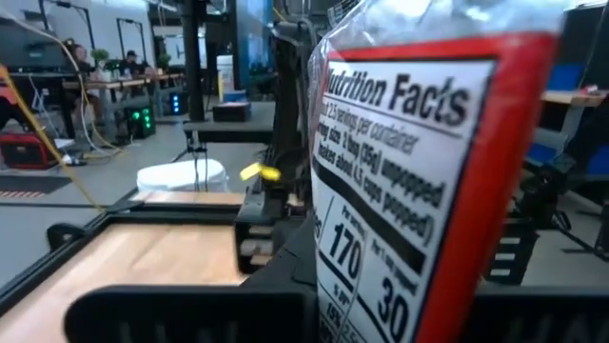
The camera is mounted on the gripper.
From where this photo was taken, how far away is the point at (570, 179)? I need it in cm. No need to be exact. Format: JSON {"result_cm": 65}
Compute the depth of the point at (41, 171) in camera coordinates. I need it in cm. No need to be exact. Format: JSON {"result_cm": 329}
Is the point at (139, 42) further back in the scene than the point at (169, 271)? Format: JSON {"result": true}
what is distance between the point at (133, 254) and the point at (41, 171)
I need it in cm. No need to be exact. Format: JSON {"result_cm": 371}
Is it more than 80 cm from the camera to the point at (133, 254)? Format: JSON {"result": false}
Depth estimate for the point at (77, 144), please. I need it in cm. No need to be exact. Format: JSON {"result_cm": 372}
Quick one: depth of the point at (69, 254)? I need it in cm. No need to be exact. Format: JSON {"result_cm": 57}
